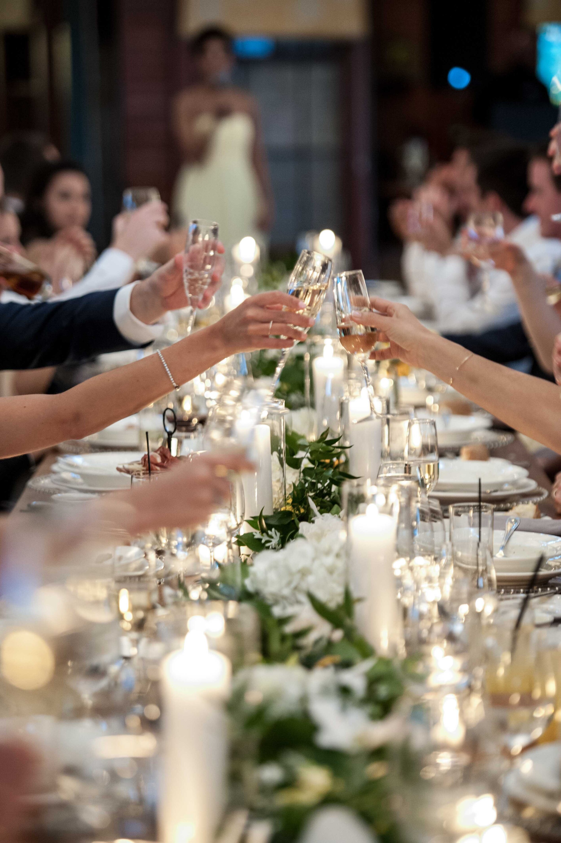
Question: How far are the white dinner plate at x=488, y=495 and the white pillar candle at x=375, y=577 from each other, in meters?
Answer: 0.71m

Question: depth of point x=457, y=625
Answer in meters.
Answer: 1.45m

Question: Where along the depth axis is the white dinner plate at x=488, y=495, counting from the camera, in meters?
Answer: 2.17m

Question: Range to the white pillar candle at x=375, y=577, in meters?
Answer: 1.49m

